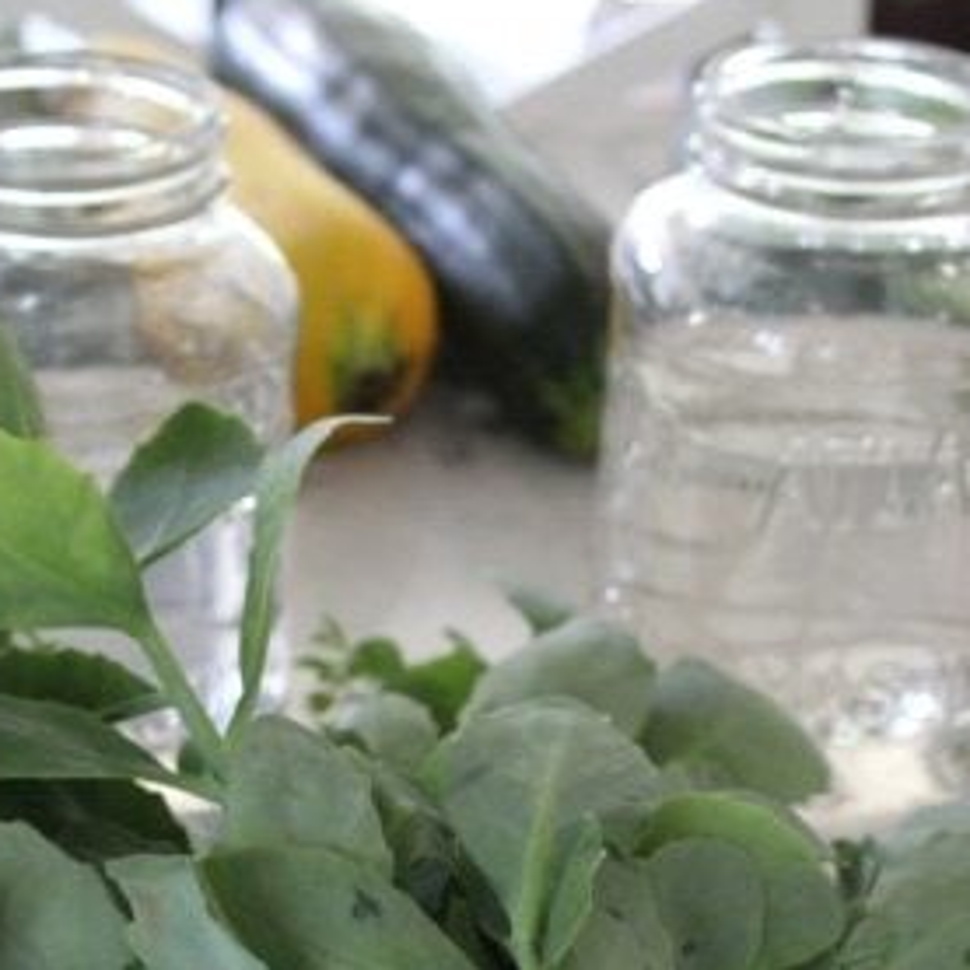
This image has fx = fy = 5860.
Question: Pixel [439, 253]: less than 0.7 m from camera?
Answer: No

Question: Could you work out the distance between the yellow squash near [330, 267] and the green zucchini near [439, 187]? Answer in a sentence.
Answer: The distance of the yellow squash near [330, 267] from the green zucchini near [439, 187] is about 0.07 m.

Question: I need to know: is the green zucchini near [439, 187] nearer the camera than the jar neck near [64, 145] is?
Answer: No

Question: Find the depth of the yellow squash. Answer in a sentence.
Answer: From the viewpoint of this photo, the yellow squash is 1.45 m away.

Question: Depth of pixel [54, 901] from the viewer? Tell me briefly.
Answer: The camera sees pixel [54, 901] at a depth of 1.03 m.

